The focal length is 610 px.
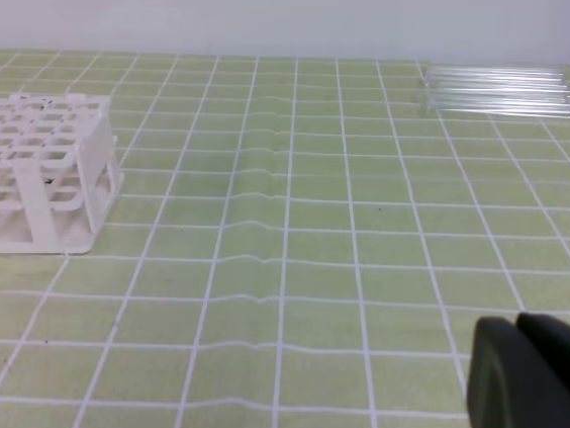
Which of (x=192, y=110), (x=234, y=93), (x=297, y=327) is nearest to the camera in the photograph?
(x=297, y=327)

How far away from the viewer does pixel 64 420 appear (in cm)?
28.2

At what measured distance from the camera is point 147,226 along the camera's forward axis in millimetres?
419

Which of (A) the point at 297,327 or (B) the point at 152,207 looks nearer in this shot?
(A) the point at 297,327

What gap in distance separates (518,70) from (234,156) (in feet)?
1.21

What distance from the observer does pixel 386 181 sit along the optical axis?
477 mm

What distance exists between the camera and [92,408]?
0.946ft

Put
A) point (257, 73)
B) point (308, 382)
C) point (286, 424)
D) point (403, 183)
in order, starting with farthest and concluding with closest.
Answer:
point (257, 73)
point (403, 183)
point (308, 382)
point (286, 424)

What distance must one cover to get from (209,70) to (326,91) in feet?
0.45

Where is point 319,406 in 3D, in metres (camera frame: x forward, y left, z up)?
(0.291, -0.017, -0.092)

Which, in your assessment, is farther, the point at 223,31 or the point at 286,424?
the point at 223,31

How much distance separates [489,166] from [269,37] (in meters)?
0.34

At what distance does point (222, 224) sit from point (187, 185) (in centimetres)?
6.0

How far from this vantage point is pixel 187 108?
1.933 ft

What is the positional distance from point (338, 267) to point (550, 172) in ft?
0.71

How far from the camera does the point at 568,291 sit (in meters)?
0.37

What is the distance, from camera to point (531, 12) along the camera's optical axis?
0.70m

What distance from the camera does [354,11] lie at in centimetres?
70.7

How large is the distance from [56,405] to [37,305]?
78mm

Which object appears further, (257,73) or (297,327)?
(257,73)

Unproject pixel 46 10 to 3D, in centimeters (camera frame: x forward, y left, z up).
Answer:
(74.1, 28.2, 24.0)

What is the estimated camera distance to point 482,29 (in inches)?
27.90

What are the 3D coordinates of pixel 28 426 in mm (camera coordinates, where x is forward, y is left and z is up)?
(279, 117, -97)
